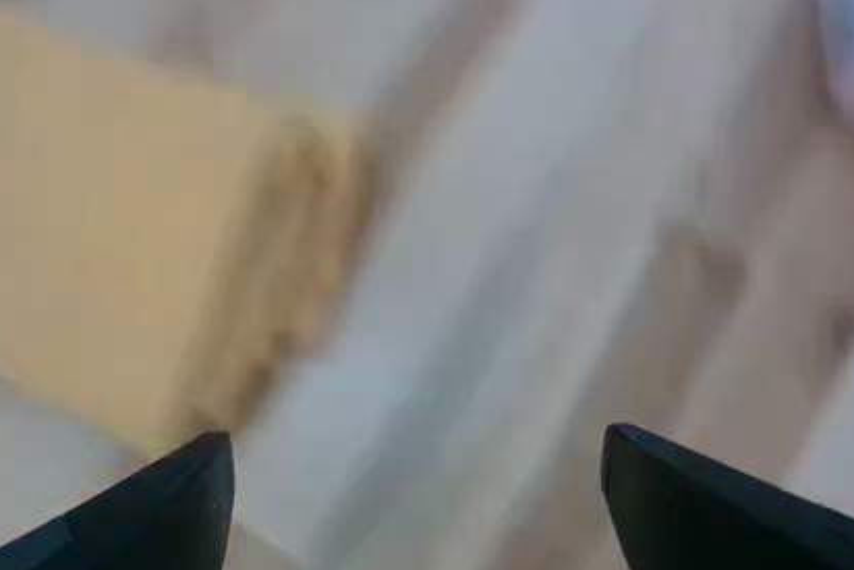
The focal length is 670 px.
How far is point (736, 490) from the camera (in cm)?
7.9
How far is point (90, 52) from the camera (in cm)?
25.4
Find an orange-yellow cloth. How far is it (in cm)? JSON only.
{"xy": [94, 212], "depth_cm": 23.4}
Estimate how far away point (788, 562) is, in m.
0.066
